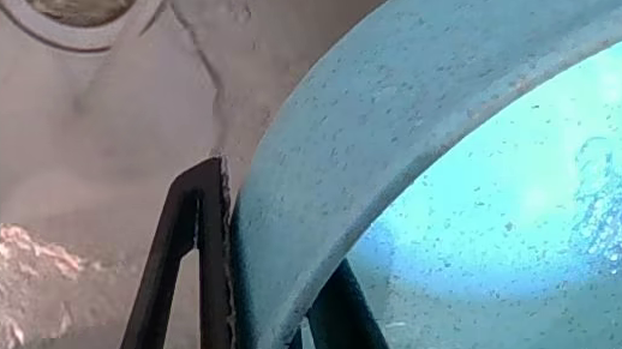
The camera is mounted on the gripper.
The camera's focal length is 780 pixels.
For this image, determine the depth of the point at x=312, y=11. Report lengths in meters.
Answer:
0.530 m
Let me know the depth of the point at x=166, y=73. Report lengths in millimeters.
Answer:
473 mm
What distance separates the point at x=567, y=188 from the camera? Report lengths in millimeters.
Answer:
170 mm
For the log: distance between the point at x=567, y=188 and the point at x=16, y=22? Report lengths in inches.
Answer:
14.2 in
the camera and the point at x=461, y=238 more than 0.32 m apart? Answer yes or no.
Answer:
no
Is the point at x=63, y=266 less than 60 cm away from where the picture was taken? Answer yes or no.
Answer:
yes
